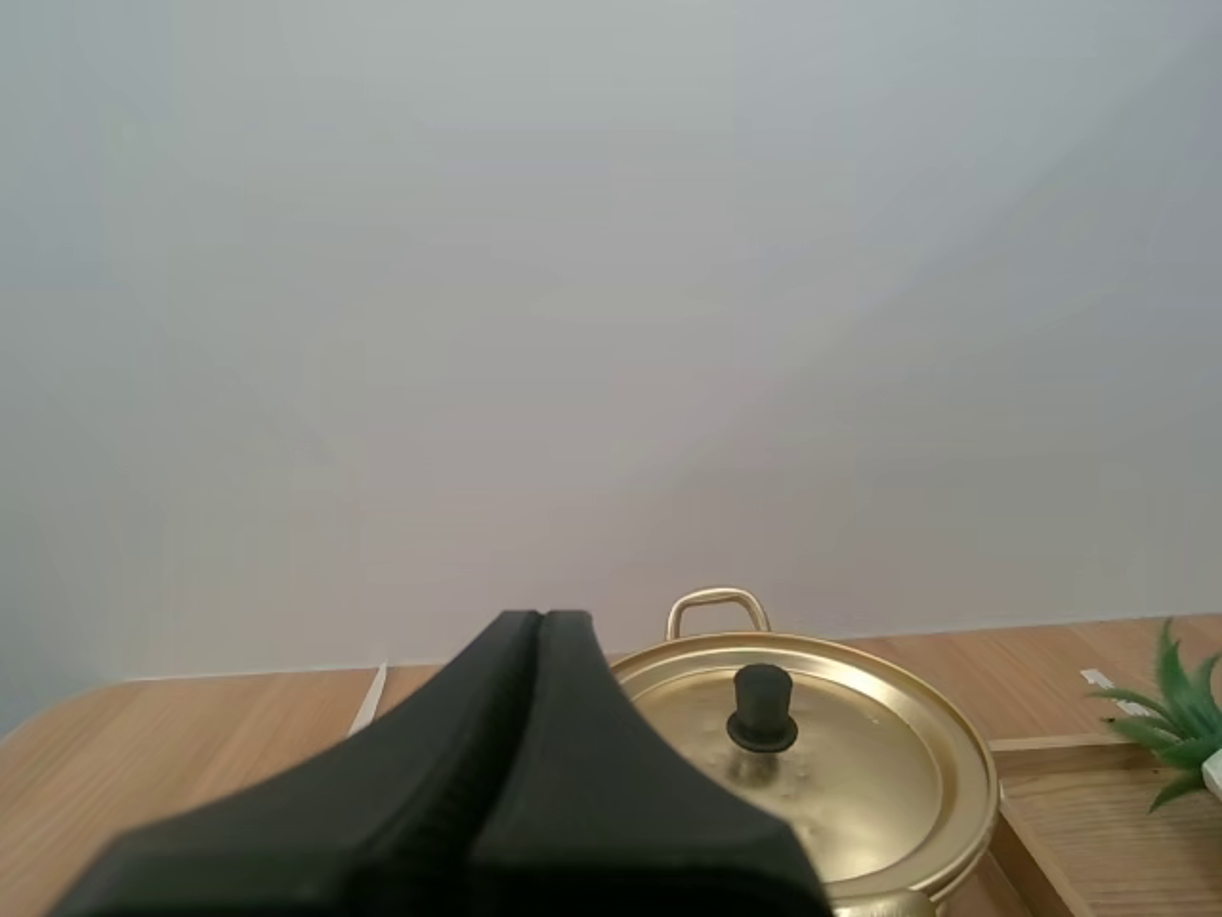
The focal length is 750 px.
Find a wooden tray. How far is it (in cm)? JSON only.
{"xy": [1079, 849], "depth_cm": 31.8}
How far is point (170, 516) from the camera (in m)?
0.481
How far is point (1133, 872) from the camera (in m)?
0.305
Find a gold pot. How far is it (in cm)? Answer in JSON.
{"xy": [884, 782], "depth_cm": 27.5}
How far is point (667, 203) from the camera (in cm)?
43.3
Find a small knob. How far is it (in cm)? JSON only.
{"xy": [760, 725], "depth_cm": 28.9}
